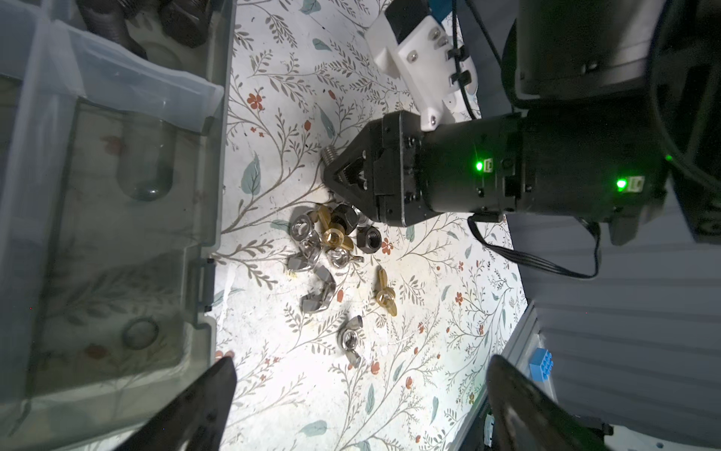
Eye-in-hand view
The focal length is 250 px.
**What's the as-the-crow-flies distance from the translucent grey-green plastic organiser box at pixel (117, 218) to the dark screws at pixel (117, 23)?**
That's roughly 9.2cm.

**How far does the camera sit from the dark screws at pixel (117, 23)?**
Roughly 12.3cm from the viewpoint.

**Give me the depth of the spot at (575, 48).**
The spot at (575, 48) sits about 10.0cm away.

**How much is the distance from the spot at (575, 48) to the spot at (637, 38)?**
The distance is about 1.7cm.

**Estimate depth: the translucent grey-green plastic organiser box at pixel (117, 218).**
14.2cm, roughly.

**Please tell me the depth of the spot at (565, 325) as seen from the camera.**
Looks like 54.6cm.

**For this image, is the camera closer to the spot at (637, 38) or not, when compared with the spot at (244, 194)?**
Yes

